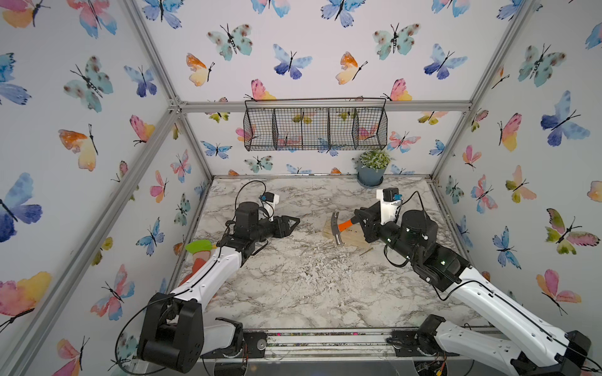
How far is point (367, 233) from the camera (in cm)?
62.7
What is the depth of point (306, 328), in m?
0.791
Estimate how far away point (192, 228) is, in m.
1.096
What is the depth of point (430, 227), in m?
0.484
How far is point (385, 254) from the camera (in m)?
0.623
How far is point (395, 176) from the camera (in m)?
1.252
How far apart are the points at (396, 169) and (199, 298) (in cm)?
110.1
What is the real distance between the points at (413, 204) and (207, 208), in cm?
97.5
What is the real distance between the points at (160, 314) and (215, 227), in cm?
65.2
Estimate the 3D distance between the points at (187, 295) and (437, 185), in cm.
124.6
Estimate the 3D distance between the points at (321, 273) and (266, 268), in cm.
21.7
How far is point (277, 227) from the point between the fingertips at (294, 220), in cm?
10.6
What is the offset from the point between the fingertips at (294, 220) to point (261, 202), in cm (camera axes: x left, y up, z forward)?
9.7, 6.5, -9.3
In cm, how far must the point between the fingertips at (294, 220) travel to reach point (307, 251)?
20.3
